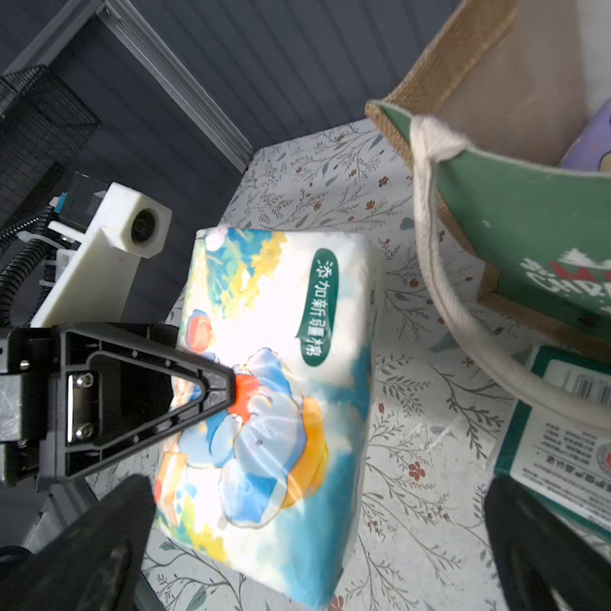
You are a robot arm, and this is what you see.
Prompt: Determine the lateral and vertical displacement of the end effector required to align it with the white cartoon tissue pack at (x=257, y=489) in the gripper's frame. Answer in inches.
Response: 1.1 inches to the left; 1.8 inches down.

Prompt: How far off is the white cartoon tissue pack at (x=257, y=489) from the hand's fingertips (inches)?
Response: About 2.5 inches.

